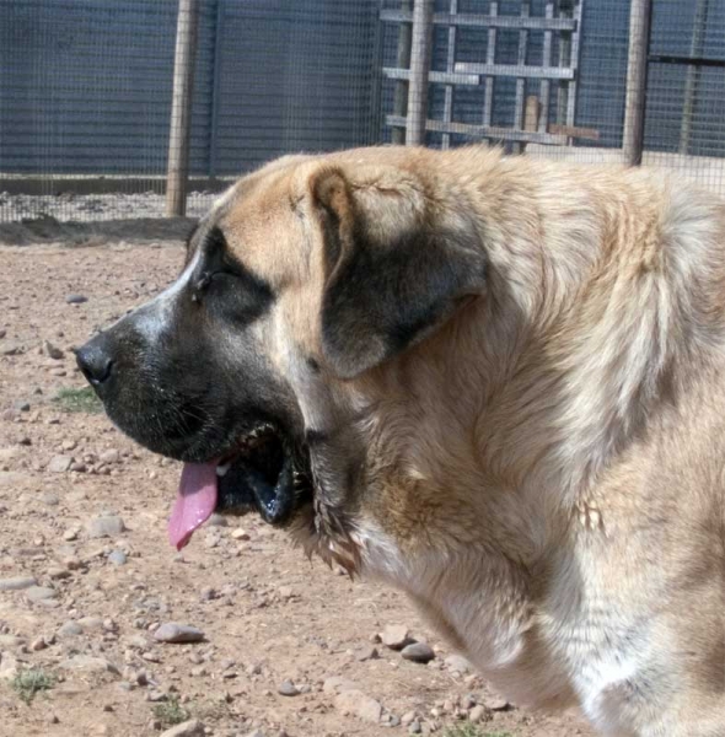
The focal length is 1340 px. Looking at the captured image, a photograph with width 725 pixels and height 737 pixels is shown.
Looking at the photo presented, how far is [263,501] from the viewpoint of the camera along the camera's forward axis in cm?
342

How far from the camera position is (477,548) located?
10.4 ft

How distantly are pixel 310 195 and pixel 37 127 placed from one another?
443 inches

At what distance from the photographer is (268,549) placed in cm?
535

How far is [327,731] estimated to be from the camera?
13.5 feet

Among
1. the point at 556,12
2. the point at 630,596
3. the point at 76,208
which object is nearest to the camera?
the point at 630,596

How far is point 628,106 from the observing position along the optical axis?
10602mm

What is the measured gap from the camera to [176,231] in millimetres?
11789

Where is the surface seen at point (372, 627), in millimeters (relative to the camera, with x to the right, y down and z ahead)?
(37, 923, 4781)

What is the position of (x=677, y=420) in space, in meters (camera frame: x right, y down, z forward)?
(0.71, 0.12, 3.01)

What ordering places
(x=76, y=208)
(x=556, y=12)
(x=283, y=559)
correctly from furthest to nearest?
1. (x=556, y=12)
2. (x=76, y=208)
3. (x=283, y=559)

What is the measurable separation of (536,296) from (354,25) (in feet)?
44.0

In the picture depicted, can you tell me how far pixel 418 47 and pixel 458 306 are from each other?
8.31 m

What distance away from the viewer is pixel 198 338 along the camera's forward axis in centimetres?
331

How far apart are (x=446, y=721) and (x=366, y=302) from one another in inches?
70.6

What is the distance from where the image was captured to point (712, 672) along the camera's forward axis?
9.59ft

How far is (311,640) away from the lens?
4645 millimetres

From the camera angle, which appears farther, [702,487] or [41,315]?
[41,315]

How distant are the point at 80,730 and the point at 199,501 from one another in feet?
2.86

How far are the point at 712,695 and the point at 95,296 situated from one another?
6.44 meters

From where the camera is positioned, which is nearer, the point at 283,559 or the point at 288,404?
the point at 288,404

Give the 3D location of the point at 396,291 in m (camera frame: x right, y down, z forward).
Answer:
(0.08, -0.17, 2.98)

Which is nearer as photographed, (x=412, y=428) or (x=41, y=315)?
(x=412, y=428)
